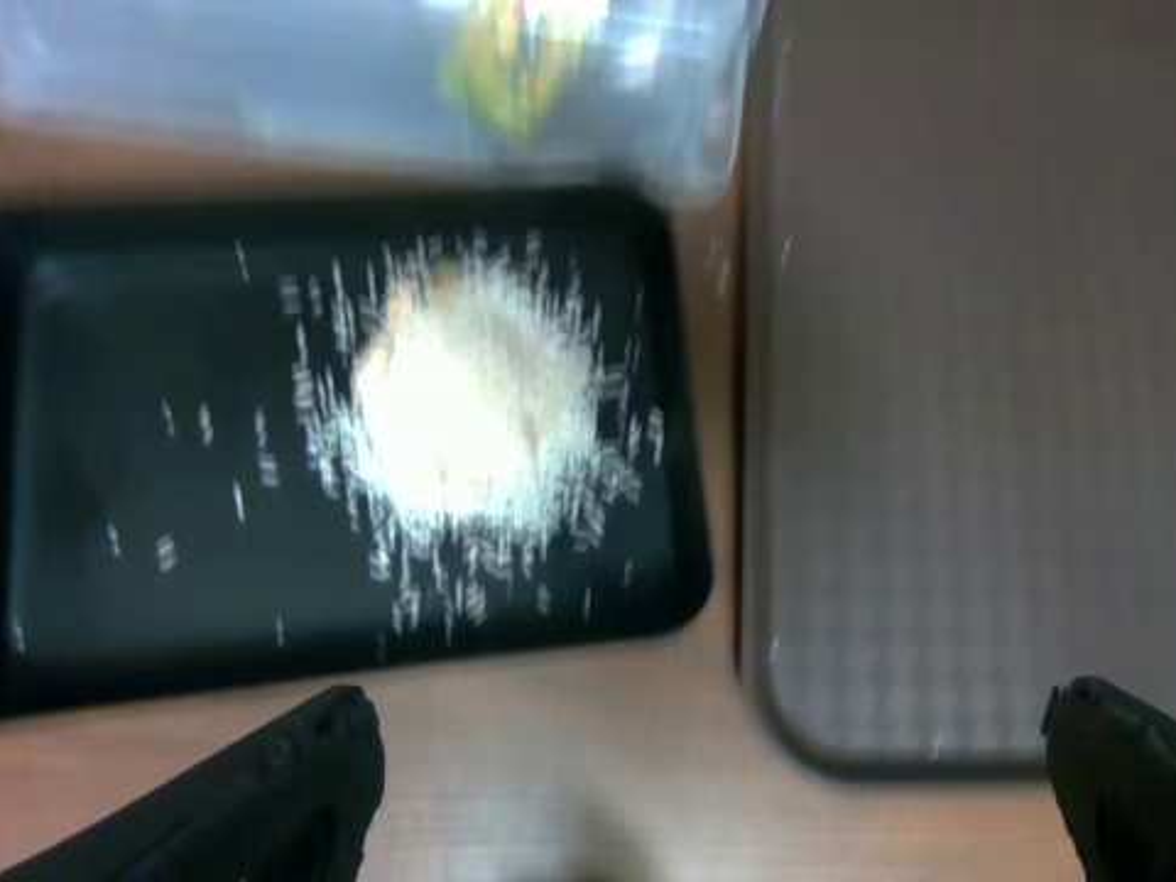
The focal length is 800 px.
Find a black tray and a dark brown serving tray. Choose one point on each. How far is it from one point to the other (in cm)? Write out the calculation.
Black tray: pixel (101, 309), depth ≈ 31.7 cm
Dark brown serving tray: pixel (1059, 498), depth ≈ 35.6 cm
Gap in the image plane ≈ 41.0 cm
Depth gap = 35.6 - 31.7 = 3.9 cm
Distance = sqrt(gap in the image plane^2 + depth gap^2) = sqrt(41.0^2 + 3.9^2) = 41.2 cm
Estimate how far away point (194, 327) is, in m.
0.321
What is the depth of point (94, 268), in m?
0.320
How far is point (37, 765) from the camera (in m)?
0.284
